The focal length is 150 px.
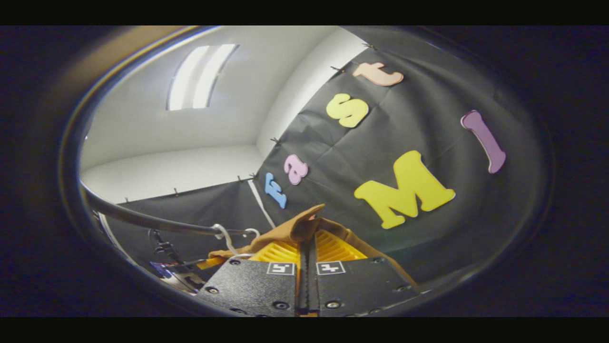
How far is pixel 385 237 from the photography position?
0.57 metres

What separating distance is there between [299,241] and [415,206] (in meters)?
0.54

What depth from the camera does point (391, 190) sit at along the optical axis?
1.601 feet

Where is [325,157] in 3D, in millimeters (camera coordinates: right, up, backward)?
(98, 140, -685)

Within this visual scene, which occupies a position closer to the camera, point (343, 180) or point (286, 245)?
point (286, 245)

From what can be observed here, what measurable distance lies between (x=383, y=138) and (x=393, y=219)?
38.8cm

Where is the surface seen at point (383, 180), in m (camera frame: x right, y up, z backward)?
(0.307, 0.012, -0.505)

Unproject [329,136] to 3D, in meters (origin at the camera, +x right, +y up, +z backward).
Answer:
(0.113, 0.246, -0.637)

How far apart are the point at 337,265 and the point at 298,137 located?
0.81 meters

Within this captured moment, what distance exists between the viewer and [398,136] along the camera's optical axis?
397 mm

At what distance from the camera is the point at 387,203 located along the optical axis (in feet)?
1.70

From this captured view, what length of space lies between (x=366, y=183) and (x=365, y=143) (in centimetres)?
18.9

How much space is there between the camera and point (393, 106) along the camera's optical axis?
35.8 centimetres

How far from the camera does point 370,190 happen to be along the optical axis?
562 mm

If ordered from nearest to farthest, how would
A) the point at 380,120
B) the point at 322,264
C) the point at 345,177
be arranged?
the point at 322,264, the point at 380,120, the point at 345,177

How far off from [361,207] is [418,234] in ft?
1.12

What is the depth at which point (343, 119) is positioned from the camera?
547mm

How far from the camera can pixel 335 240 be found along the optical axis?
4.26 inches

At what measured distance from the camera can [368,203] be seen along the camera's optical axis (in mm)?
586

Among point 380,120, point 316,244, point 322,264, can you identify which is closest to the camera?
point 322,264

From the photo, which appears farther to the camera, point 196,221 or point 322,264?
point 196,221

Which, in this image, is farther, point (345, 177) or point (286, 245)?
point (345, 177)

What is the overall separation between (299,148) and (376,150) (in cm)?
44.2
